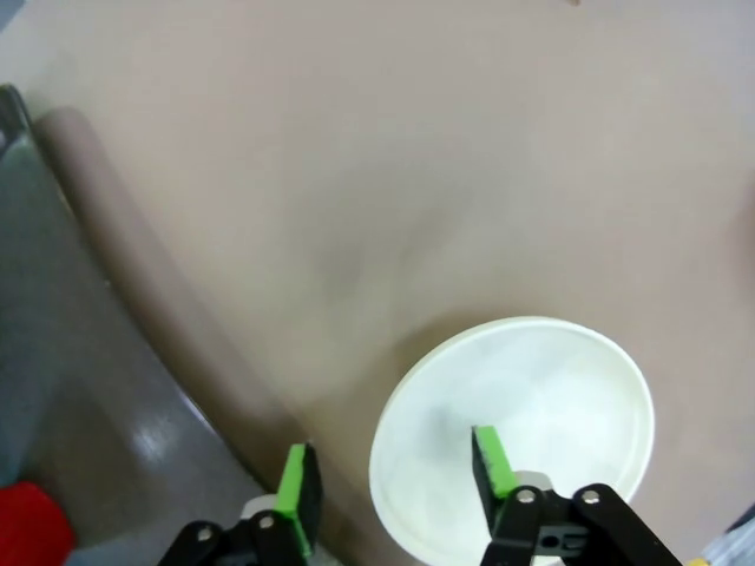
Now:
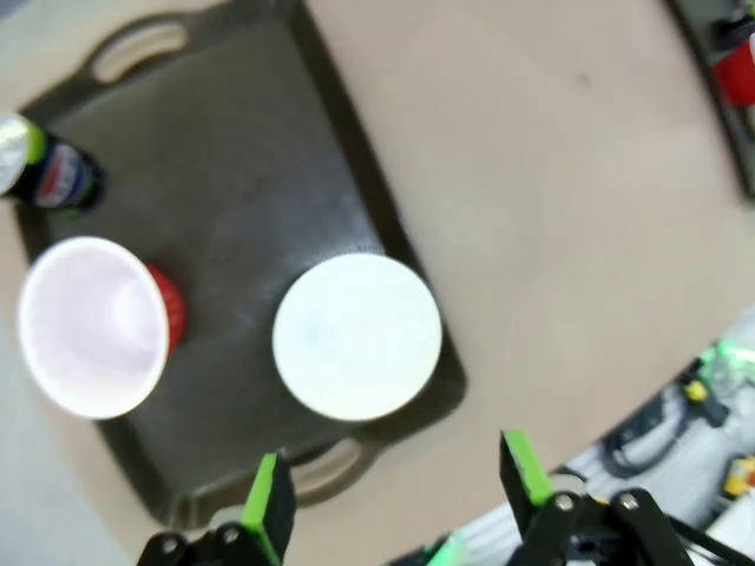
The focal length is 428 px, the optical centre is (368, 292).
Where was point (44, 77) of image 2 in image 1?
out of view
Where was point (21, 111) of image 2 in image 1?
out of view
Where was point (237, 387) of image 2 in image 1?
out of view
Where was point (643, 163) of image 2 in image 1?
out of view
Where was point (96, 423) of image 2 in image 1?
out of view
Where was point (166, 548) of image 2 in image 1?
on the gripper
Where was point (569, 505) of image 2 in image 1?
on the gripper
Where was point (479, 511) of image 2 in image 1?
out of view
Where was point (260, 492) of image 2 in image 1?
on the gripper
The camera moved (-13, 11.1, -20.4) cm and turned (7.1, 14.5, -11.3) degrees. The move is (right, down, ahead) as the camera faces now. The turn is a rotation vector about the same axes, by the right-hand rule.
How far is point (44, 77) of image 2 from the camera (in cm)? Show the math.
Same point in image 1: out of view, so can't triangulate
Depth by eye ≈ 26.7 cm
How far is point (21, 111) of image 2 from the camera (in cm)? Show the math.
Same point in image 1: out of view, so can't triangulate
Depth by eye ≈ 26.6 cm
